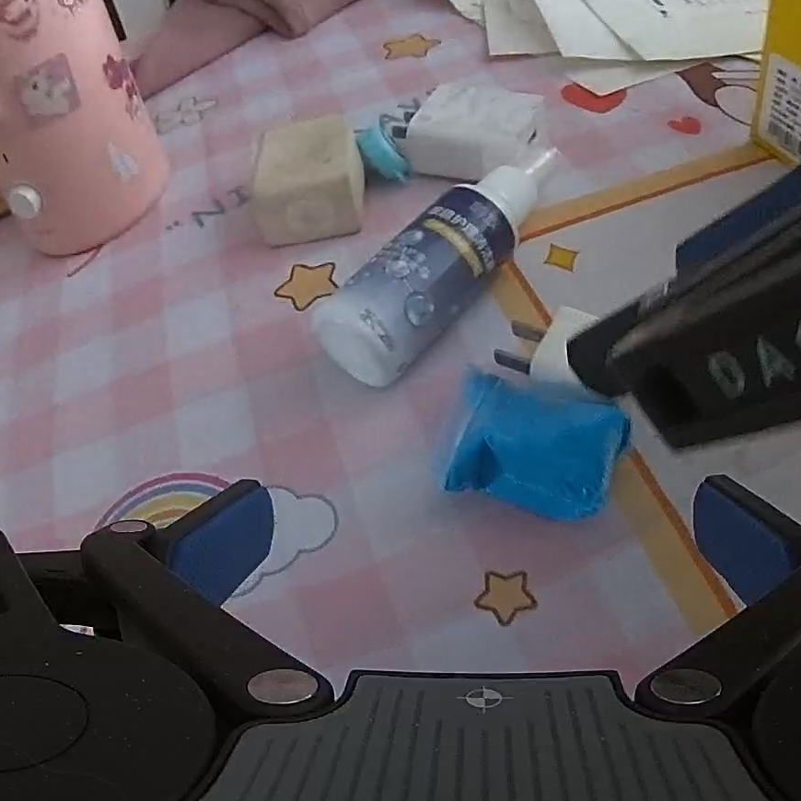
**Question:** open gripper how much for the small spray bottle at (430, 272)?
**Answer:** 3 centimeters.

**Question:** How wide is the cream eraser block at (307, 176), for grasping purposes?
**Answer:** 5 centimeters.

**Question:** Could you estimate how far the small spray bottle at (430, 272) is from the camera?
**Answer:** 22 centimeters.

